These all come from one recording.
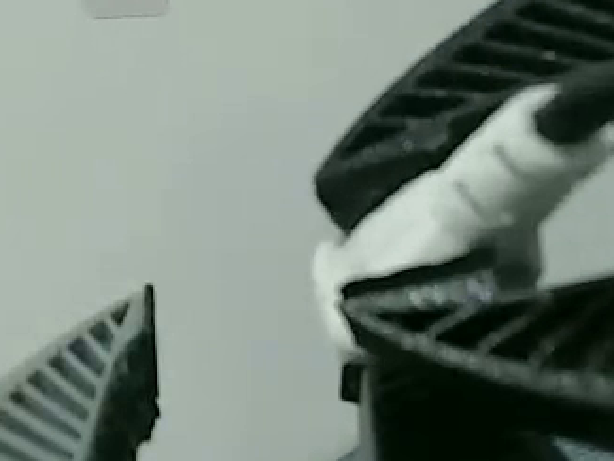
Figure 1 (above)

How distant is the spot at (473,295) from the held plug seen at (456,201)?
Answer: About 1.0 cm.
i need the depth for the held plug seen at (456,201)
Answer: Approximately 9.3 cm.
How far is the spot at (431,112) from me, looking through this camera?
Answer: It's roughly 10.0 cm from the lens.
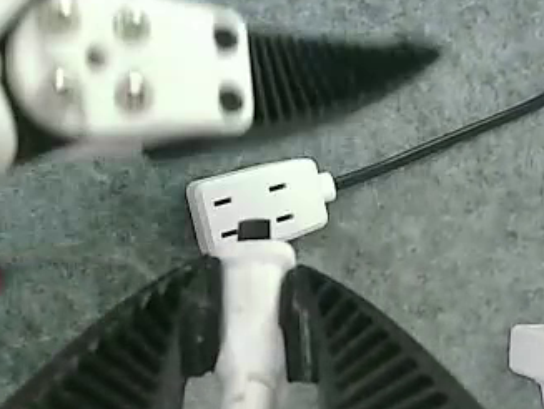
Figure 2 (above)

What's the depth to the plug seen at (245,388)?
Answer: Close to 12.2 cm.
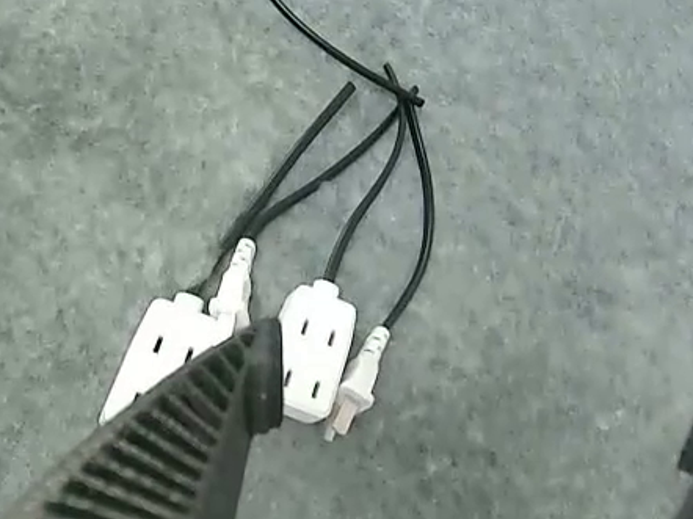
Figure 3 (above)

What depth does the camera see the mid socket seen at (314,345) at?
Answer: Roughly 27.9 cm from the viewpoint.
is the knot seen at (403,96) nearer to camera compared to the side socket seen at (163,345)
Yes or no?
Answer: no
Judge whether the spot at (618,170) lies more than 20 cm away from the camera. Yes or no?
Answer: yes
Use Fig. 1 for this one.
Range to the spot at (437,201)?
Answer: Close to 9.4 cm.
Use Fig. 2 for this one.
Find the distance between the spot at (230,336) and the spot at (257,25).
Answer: Somewhere around 19.3 cm.
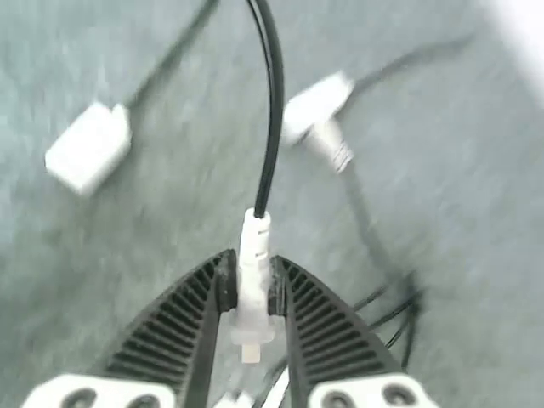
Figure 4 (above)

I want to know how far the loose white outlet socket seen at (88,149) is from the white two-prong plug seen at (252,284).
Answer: Best guess: 18.8 cm.
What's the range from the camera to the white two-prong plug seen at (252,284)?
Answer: Its depth is about 11.8 cm.
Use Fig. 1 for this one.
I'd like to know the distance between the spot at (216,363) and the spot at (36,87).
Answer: Straight line: 20.9 cm.
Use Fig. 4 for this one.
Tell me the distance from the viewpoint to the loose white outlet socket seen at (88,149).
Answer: The depth is 25.2 cm.
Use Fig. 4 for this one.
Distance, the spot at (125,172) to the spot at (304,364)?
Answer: I get 22.9 cm.
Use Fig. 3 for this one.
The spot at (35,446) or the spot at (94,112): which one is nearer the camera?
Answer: It's the spot at (35,446).
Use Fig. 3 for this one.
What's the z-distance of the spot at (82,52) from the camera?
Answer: I'd estimate 29.9 cm.
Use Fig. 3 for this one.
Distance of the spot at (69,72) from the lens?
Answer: 29.5 cm.
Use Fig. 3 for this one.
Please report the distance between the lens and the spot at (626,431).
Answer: That's 33.5 cm.
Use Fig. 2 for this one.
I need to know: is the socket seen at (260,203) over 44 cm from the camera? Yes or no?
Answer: no
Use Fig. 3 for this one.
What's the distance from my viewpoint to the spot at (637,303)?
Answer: I'd estimate 36.1 cm.
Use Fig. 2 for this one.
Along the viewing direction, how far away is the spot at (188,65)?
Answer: I'd estimate 10.9 cm.
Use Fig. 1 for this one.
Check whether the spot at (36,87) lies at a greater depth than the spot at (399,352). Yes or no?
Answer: yes
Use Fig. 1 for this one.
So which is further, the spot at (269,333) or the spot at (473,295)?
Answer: The spot at (269,333) sits farther back.
